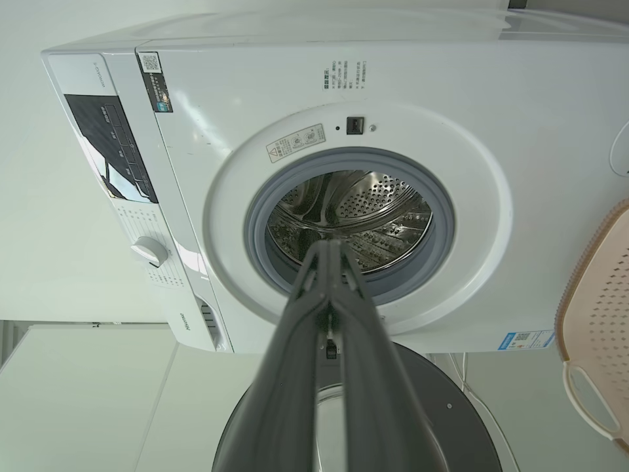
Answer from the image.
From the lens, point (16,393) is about 135.2 centimeters away.
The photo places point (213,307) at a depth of 62.9 centimeters.
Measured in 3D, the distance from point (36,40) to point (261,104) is 88.7 centimeters.
